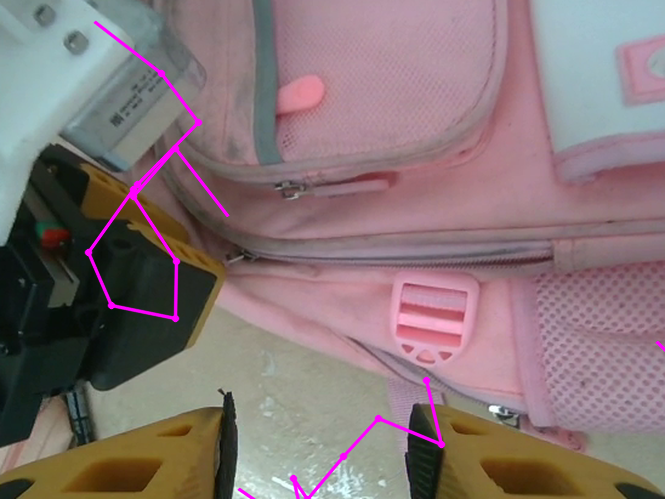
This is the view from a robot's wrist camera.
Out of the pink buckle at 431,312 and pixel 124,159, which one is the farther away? The pink buckle at 431,312.
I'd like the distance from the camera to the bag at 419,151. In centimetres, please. 17.6 cm from the camera.
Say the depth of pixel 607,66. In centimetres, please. Close to 16.2 cm.
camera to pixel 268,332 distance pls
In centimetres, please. 26.3 cm.
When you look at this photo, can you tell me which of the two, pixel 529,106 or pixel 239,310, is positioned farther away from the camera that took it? The more distant is pixel 239,310.
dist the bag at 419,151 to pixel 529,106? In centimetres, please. Best guess: 4.2 cm.
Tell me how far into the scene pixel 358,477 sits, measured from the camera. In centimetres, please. Its depth is about 23.4 cm.
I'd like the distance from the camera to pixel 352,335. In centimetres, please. 20.9 cm or so.
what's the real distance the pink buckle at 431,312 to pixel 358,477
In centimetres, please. It comes to 10.3 cm.
